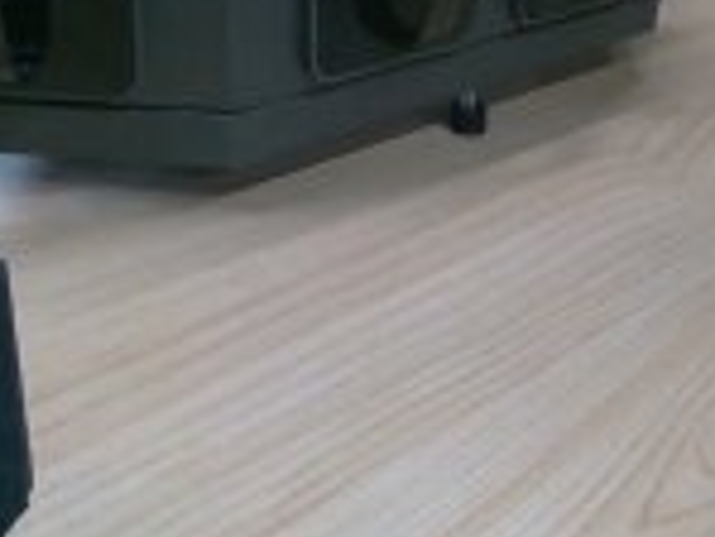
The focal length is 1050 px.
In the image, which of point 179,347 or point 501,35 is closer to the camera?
point 179,347

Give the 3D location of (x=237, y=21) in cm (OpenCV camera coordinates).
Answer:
(-3.6, -7.6, 31.8)

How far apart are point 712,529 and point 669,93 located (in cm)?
28.1

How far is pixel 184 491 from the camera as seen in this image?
9.86 inches

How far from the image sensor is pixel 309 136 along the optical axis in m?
0.363

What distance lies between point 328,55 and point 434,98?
2.60 inches

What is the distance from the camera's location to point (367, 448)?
26.5 centimetres

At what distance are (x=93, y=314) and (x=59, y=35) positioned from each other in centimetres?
8.6

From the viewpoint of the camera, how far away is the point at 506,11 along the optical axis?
40.7cm

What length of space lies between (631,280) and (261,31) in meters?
0.144

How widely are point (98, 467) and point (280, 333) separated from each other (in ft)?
0.228

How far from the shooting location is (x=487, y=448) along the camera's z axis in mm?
267

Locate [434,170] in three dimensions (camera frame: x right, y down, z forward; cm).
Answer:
(2.9, -3.8, 39.6)

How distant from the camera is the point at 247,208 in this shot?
0.364 meters

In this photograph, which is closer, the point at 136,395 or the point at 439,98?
the point at 136,395

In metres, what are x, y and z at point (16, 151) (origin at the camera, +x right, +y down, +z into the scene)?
(-0.113, -0.039, 0.349)

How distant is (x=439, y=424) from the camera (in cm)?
27.5

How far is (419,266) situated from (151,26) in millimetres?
113

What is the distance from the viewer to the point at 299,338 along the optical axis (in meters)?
0.303

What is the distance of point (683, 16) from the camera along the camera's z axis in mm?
581

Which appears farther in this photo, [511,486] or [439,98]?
[439,98]
